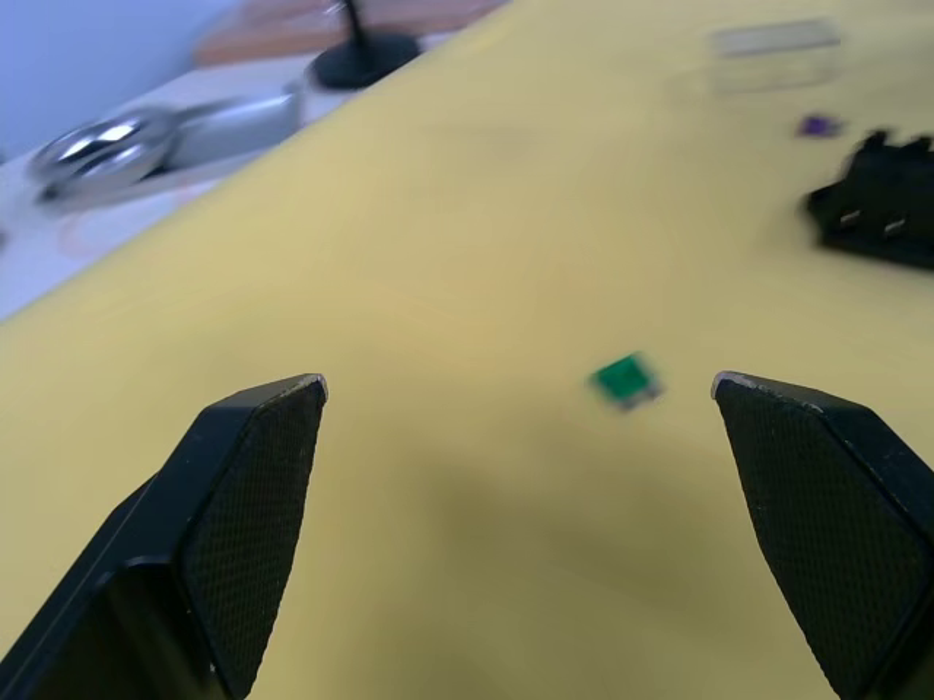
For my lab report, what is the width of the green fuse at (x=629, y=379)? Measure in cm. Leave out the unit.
2

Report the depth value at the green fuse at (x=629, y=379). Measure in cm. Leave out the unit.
20

